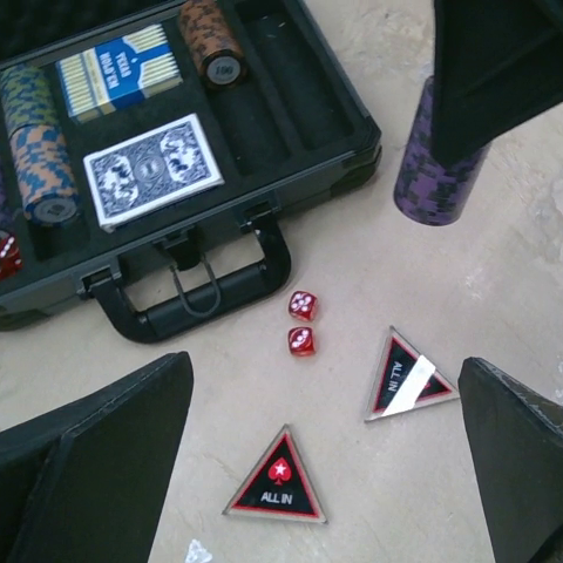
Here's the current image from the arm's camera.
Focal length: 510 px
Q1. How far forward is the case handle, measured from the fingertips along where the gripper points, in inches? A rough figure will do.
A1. 6 inches

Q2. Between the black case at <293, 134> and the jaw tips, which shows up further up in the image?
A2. the black case at <293, 134>

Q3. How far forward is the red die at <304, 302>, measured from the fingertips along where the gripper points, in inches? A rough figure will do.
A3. 6 inches

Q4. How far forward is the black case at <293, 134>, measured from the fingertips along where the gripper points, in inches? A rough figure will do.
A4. 10 inches

